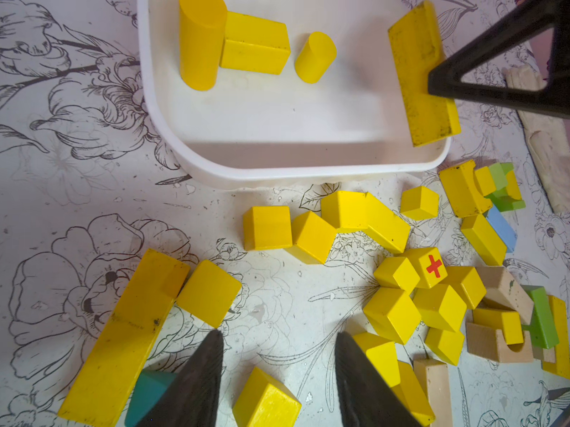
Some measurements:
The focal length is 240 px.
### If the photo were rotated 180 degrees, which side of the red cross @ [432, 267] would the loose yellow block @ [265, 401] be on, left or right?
right

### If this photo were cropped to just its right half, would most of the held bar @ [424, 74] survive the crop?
yes

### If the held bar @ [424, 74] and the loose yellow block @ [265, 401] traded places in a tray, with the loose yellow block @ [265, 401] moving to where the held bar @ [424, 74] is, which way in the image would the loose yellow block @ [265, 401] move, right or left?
right

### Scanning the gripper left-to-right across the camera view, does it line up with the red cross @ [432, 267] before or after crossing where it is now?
after

